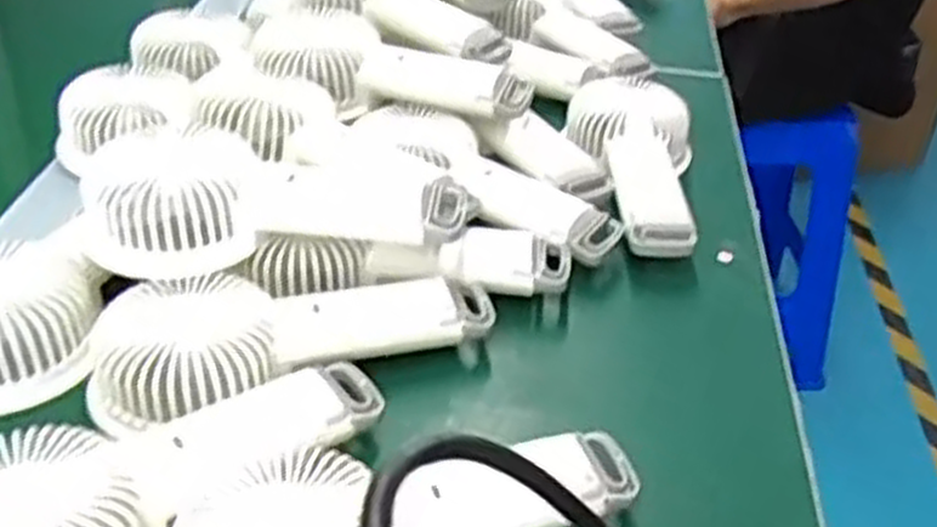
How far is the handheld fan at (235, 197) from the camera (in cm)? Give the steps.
Edges: (80, 246), (466, 195)
True size ≈ 19.4 cm
Apparent size = √((466 - 80)² + (246 - 195)²) = 389 px
Focal length ≈ 970 px
Depth = focal length × true size / apparent size = 970 × 19.4 / 389 = 48.4 cm
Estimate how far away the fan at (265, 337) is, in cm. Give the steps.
Edges: (85, 391), (493, 304)
True size ≈ 19.8 cm
Apparent size = √((493 - 85)² + (391 - 304)²) = 417 px
Depth = focal length × true size / apparent size = 970 × 19.8 / 417 = 46.1 cm
